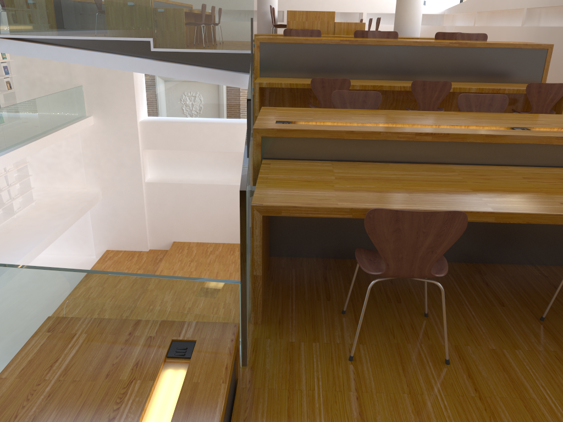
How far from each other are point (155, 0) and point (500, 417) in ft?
24.6

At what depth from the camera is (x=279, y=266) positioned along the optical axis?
2871mm

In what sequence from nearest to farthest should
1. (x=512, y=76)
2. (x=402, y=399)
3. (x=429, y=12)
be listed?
1. (x=402, y=399)
2. (x=512, y=76)
3. (x=429, y=12)

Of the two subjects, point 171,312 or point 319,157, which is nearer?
point 171,312

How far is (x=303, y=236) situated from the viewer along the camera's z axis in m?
2.93

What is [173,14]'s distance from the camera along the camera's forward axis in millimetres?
7573

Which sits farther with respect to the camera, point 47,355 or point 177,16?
point 177,16

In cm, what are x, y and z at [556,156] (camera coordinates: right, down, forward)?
(156, -31, 277)

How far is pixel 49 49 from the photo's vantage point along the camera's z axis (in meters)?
7.83

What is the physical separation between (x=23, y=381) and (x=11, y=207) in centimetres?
1113

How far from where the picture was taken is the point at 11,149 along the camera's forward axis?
359 inches

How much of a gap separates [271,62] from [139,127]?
27.1 ft

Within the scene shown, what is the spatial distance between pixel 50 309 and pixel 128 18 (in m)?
6.71

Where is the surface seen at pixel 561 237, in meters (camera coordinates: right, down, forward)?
(1.66, 0.16, 2.88)

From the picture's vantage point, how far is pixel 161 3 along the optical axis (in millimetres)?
7519

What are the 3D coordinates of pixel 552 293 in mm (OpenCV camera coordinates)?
(1467, 445, 2642)

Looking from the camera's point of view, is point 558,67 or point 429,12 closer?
point 558,67

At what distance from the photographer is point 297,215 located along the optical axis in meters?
2.11

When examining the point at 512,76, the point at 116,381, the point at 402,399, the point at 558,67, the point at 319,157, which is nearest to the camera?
the point at 116,381

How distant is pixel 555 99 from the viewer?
4.75 m

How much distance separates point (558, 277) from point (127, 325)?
7.82 ft

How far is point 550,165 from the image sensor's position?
278 cm

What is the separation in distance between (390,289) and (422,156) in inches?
30.8
